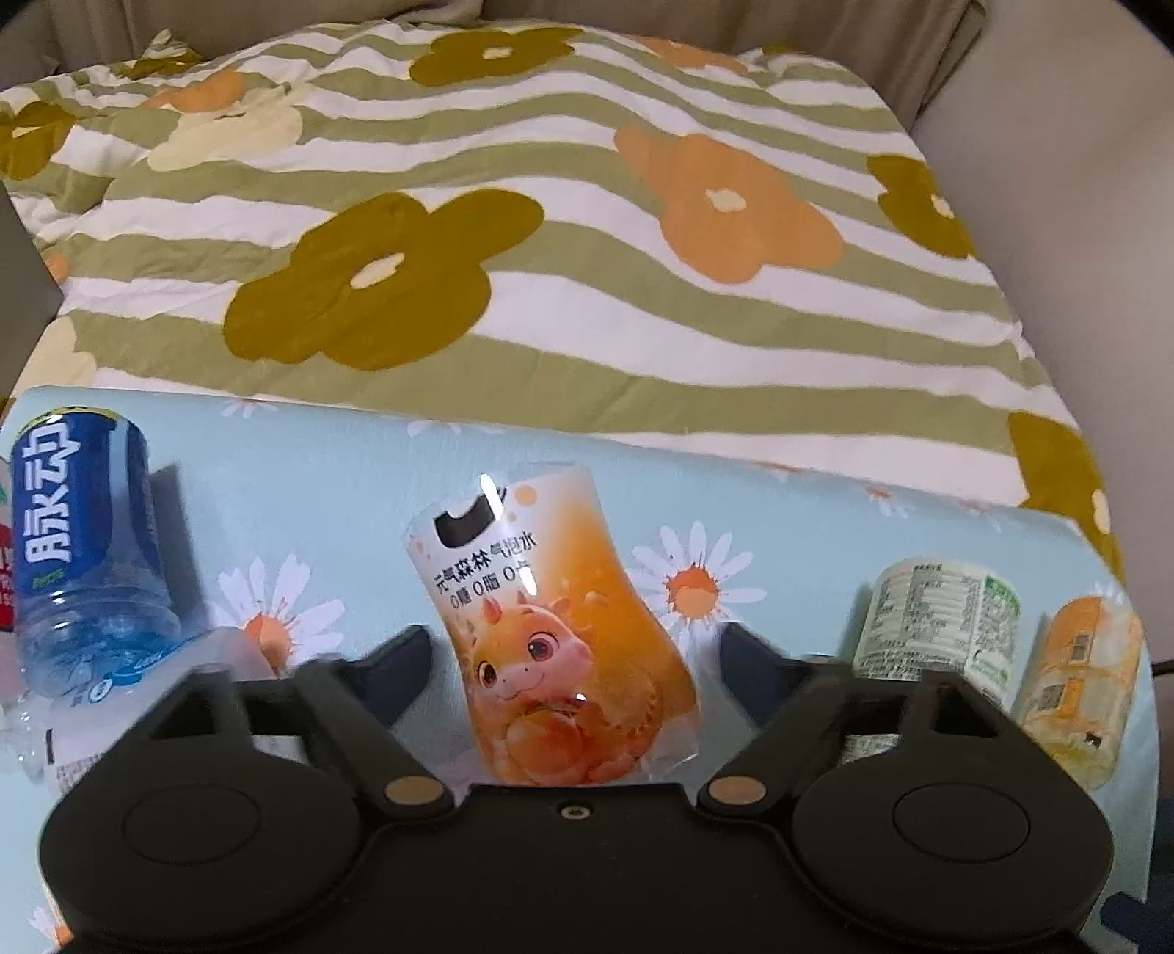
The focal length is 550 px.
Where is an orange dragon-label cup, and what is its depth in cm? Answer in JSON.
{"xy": [566, 624], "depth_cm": 11.6}
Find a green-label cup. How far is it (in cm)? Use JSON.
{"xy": [940, 624], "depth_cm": 13.9}
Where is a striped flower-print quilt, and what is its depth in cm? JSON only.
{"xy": [514, 221], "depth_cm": 44.5}
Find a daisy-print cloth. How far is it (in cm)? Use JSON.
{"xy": [808, 514], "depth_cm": 20.5}
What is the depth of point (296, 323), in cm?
42.2
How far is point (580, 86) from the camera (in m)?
0.54
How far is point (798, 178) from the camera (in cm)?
58.5
